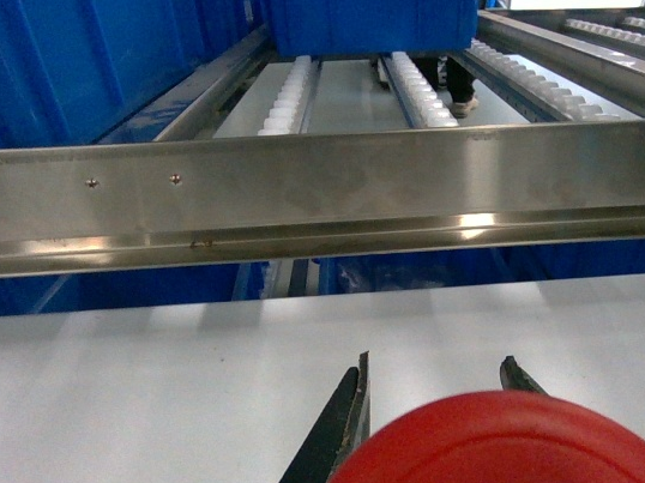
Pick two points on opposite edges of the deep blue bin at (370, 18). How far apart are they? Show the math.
Actual span ≈ 32.9 cm
Opposite edges: (266, 18), (476, 18)
Apparent span = 476 − 266 = 210 px
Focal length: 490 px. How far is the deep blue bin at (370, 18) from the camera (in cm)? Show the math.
Distance = focal length × actual span ÷ apparent span = 490 × 32.9 ÷ 210 = 76.8 cm
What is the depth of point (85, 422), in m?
0.365
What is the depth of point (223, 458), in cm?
34.5
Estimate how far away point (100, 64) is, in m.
0.404
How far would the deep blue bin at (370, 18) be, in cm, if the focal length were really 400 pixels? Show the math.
Distance = focal length × actual span ÷ apparent span = 400 × 32.9 ÷ 210 = 62.7 cm
